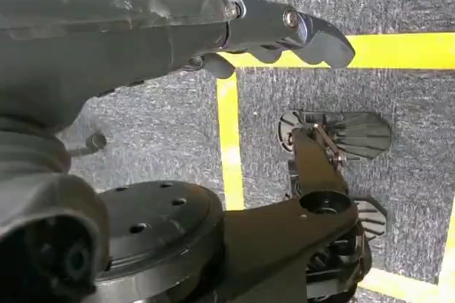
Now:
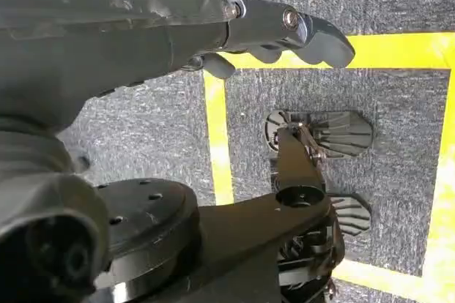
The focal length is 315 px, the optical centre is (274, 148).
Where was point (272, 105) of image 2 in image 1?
[286, 104]
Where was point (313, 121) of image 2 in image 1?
[329, 122]
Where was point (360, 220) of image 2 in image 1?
[375, 225]
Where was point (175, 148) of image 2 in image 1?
[185, 147]
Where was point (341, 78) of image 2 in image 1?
[359, 78]
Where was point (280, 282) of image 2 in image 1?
[308, 295]
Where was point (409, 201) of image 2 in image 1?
[427, 206]
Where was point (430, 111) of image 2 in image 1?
[452, 114]
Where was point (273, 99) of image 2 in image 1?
[287, 98]
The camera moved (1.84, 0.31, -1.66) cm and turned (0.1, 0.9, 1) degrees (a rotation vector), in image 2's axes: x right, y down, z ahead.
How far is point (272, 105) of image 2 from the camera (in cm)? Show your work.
Same point in image 1: (286, 104)
Lens distortion: small
With the camera's turn undone = (286, 104) rotated by (-0.1, -0.9, -1) degrees = (280, 104)
Parallax in x = 280 - 272 = 8 px, too small to triangulate
Estimated depth ≈ 69.1 cm
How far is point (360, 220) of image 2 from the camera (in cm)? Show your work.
Same point in image 1: (375, 225)
Lens distortion: small
With the camera's turn undone = (375, 225) rotated by (-0.1, -0.9, -1) degrees = (371, 223)
Parallax in x = 371 - 360 = 11 px
Pixels from centre = 371 - 274 = 97 px
Depth = (focal length · move right - pixels from centre · move ahead) / parallax = (315 · 1.84 - 97 · (-1.66)) / 11 = (579.6 - (-161.02)) / 11 = 740.62 / 11 = 67.3 cm
